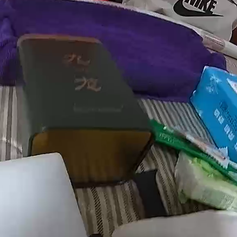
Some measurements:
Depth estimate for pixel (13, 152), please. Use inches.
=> That's 7.2 in.
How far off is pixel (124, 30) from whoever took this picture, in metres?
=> Pixel (124, 30) sits about 0.422 m away.
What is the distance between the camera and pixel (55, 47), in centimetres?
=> About 19.5 cm.
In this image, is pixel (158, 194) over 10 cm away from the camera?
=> yep
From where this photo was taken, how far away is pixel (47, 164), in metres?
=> Somewhere near 0.112 m.
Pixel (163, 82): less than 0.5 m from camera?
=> yep
